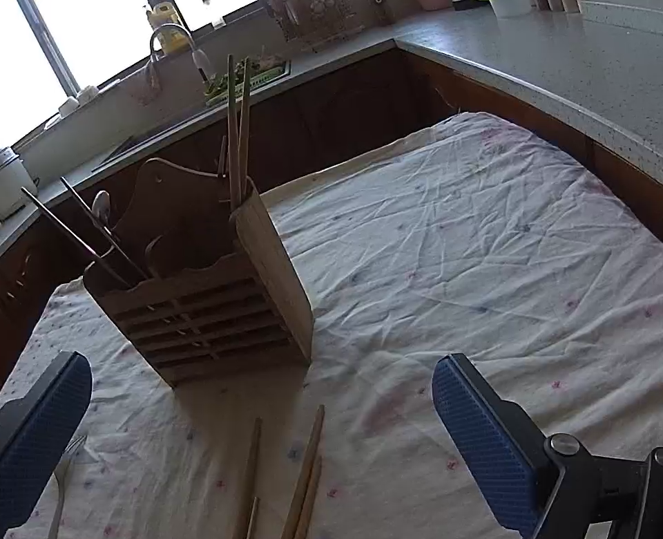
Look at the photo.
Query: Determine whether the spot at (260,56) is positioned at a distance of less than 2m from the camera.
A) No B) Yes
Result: B
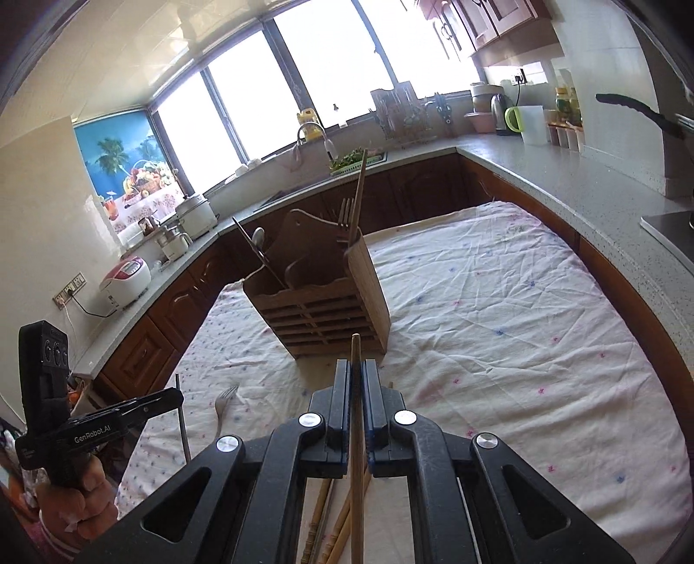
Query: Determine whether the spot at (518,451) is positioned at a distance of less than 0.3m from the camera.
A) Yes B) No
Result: A
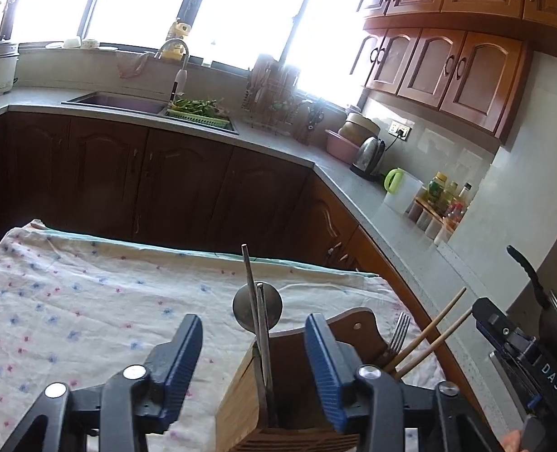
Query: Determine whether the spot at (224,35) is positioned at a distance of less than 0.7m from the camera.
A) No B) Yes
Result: A
